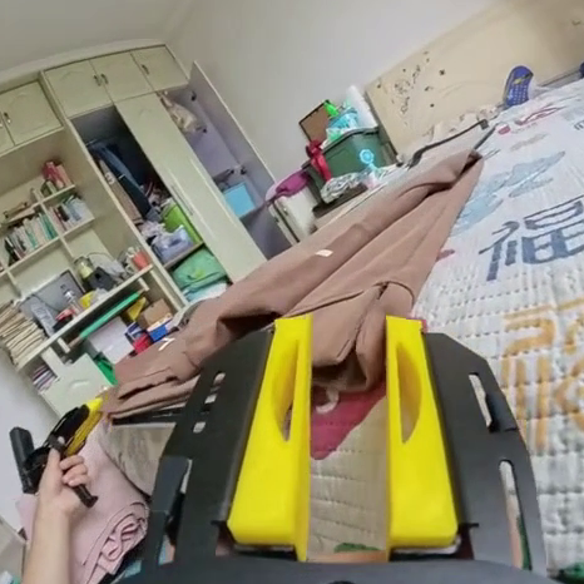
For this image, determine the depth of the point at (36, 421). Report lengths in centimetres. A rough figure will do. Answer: It's 315 cm away.
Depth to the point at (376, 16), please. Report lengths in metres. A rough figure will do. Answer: The point at (376, 16) sits about 2.78 m away.
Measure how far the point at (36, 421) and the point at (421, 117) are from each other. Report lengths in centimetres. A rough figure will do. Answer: Around 487 cm.
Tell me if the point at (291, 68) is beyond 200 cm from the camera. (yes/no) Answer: yes
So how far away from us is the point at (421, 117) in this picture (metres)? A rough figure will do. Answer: It's 2.92 m away.
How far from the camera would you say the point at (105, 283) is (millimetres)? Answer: Somewhere near 3565 mm.
